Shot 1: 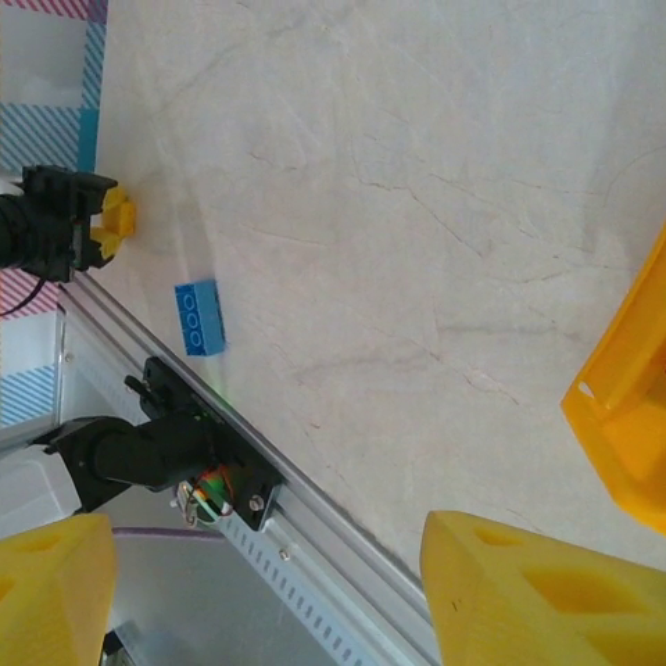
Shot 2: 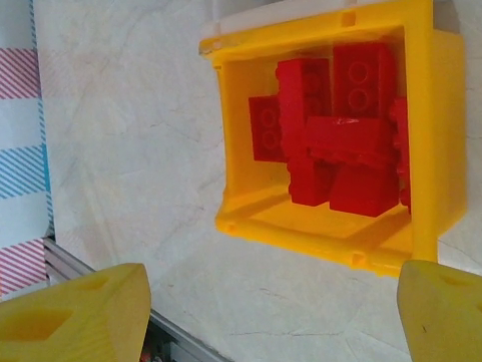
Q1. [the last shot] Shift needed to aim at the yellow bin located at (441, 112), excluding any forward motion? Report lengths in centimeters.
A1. About 7.7 cm right and 0.3 cm up.

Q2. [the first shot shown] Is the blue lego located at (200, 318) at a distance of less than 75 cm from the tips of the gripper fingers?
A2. Yes

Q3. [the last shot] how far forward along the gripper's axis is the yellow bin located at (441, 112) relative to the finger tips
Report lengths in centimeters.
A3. Estimated 9.4 cm.

